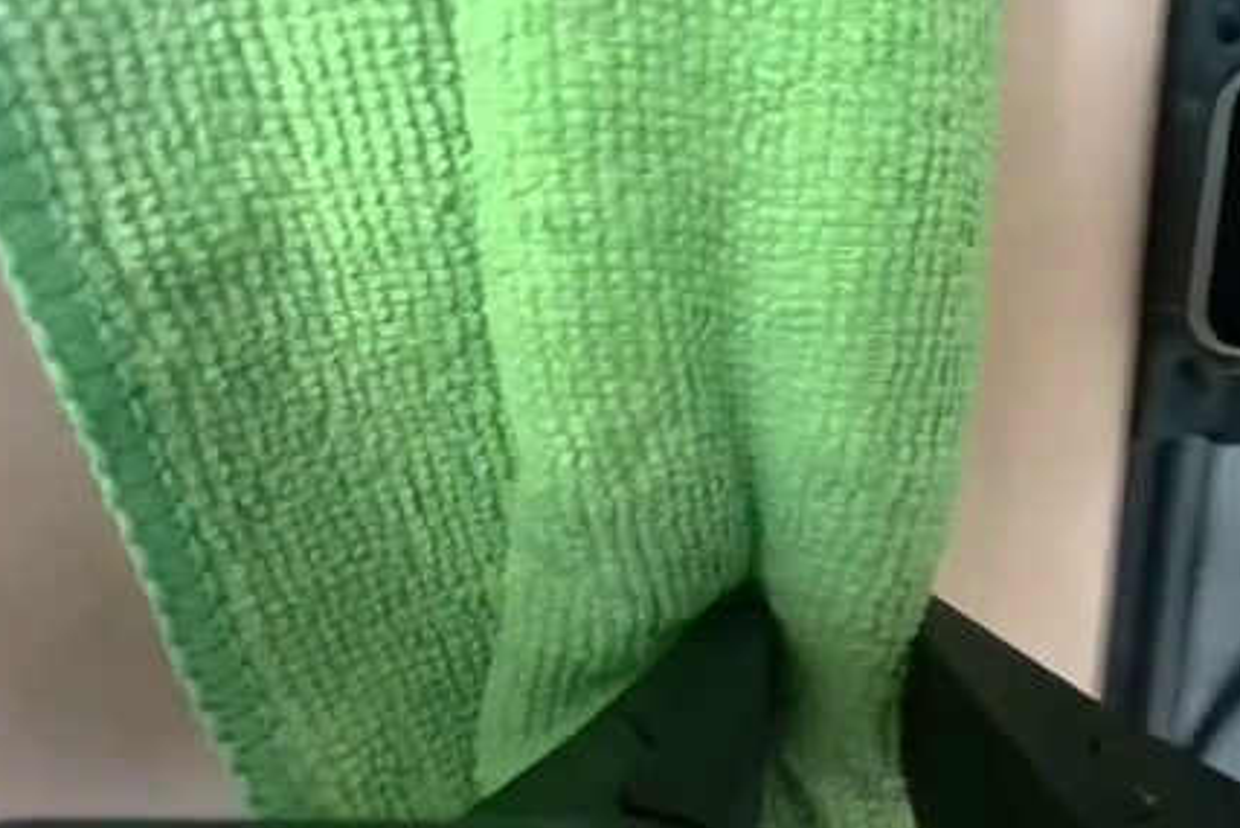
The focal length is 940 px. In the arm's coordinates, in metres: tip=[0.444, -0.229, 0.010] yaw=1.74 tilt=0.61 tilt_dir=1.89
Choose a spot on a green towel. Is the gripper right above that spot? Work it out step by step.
Green towel: at (483, 222)
Where the gripper would land: (715, 568)
Offset right in the image ≈ -0.033 m
Offset up in the image ≈ 0.047 m
Image right, in the arm's axes = (cos(yaw), sin(yaw)) = (cos(1.74), sin(1.74)) = (-0.168, 0.986)
Image up, in the arm's axes = (-sin(yaw), cos(yaw)) = (-0.986, -0.168)
Move = offset right × image right + offset up × image up = -0.033 × (-0.168, 0.986) + 0.047 × (-0.986, -0.168) = (-0.041, -0.040) m
New position = tip + move = (0.444, -0.229) + (-0.041, -0.040) = (0.403, -0.269) m
Distance to move = √((-0.041)² + (-0.040)²) = 0.057 m
Lined up (within 0.02 m)? 0.057 ≥ 0.02, so no
